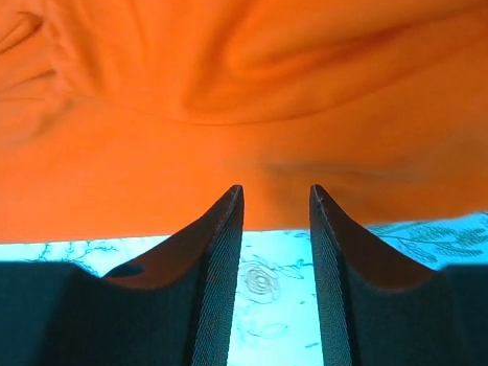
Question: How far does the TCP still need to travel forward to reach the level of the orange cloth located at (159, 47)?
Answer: Approximately 6.6 centimeters.

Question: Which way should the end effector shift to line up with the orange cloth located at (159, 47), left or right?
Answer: That's left.

